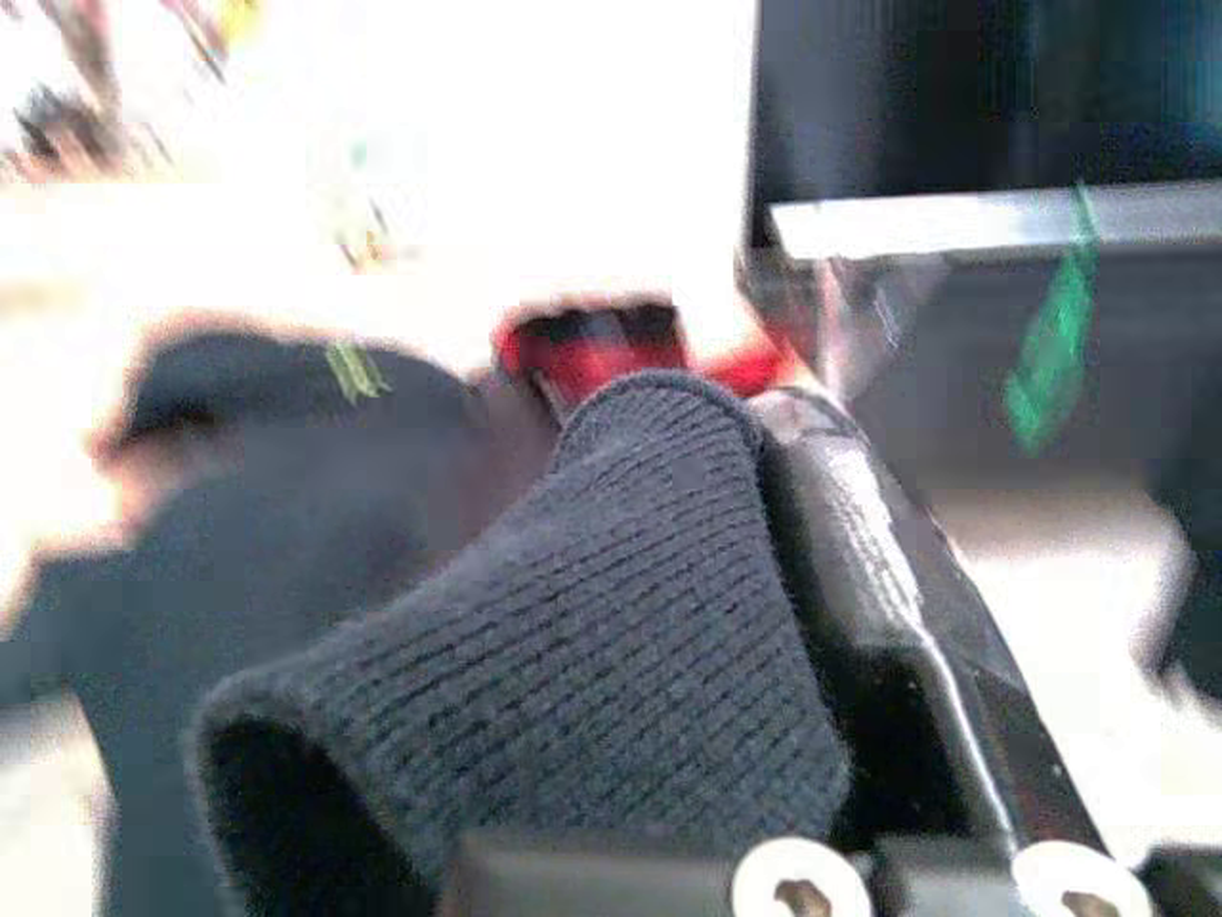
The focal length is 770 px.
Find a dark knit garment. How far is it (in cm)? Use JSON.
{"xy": [600, 673], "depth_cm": 6.2}
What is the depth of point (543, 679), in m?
0.063
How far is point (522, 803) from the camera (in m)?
0.061
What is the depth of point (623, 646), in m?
0.061
